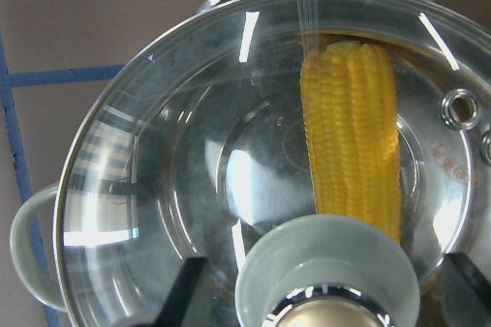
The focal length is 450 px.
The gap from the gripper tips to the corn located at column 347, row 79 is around 9.7 centimetres.
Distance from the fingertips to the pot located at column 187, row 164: 13.4 centimetres.
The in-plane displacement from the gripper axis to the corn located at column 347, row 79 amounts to 1.6 centimetres right and 6.5 centimetres up.
